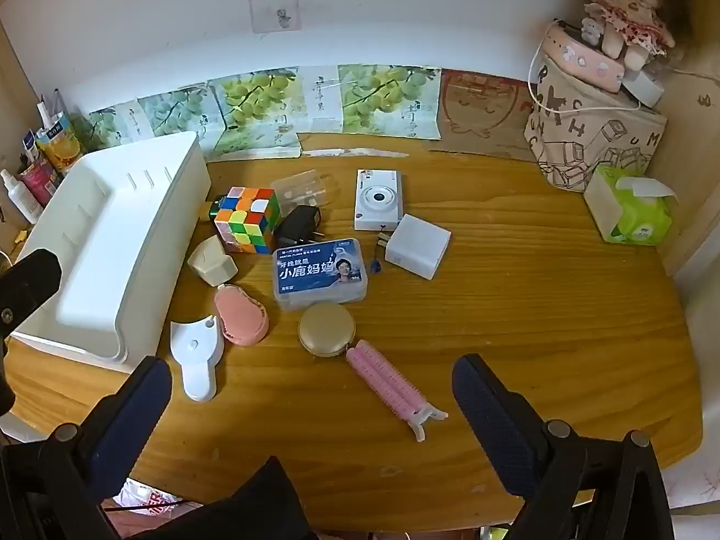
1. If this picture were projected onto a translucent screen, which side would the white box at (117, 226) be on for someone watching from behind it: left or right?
right
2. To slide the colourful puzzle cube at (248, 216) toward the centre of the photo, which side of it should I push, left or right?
left
